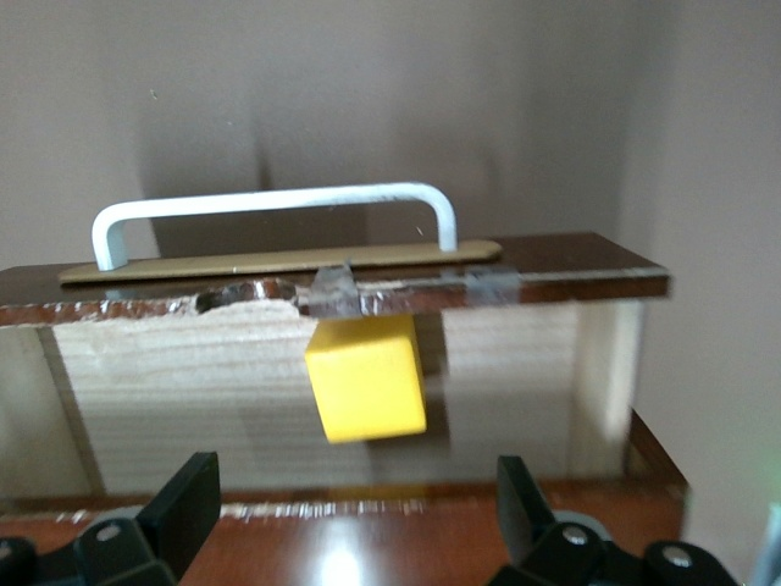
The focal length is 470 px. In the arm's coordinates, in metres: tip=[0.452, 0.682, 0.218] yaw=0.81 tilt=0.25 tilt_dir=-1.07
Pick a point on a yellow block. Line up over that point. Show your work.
Yellow block: at (361, 360)
Where the gripper would land: (377, 384)
Error right in the picture ≈ -0.007 m
Error up in the picture ≈ 0.011 m
Picture right, in the arm's axes = (cos(yaw), sin(yaw)) = (cos(0.81), sin(0.81)) = (0.689, 0.724)
Picture up, in the arm's axes = (-sin(yaw), cos(yaw)) = (-0.724, 0.689)
Move = error right × picture right + error up × picture up = -0.007 × (0.689, 0.724) + 0.011 × (-0.724, 0.689) = (-0.013, 0.003) m
Goal = tip + move = (0.452, 0.682) + (-0.013, 0.003) = (0.439, 0.685) m
Distance to move = √((-0.013)² + 0.003²) = 0.013 m
Lined up before moving (within 0.02 m)? 0.013 < 0.02, so yes
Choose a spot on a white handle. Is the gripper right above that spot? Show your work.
White handle: at (106, 226)
Where the gripper would land: (377, 384)
Error right in the picture ≈ -0.125 m
Error up in the picture ≈ 0.069 m
Picture right, in the arm's axes = (cos(yaw), sin(yaw)) = (cos(0.81), sin(0.81)) = (0.689, 0.724)
Picture up, in the arm's axes = (-sin(yaw), cos(yaw)) = (-0.724, 0.689)
Move = error right × picture right + error up × picture up = -0.125 × (0.689, 0.724) + 0.069 × (-0.724, 0.689) = (-0.136, -0.043) m
Goal = tip + move = (0.452, 0.682) + (-0.136, -0.043) = (0.316, 0.639) m
Distance to move = √((-0.136)² + (-0.043)²) = 0.143 m
Lined up (within 0.02 m)? 0.143 ≥ 0.02, so no
